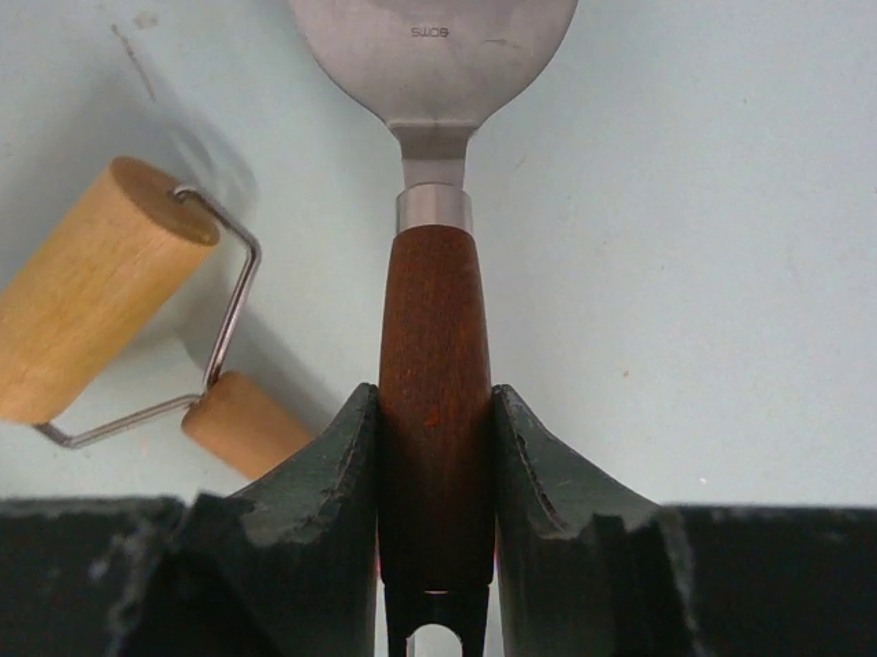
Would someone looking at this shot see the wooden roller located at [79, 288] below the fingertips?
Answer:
No.
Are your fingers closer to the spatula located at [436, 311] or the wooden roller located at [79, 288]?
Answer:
Closest is the spatula.
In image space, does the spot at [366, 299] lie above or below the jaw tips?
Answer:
In the image, the spot at [366, 299] is above the jaw tips.
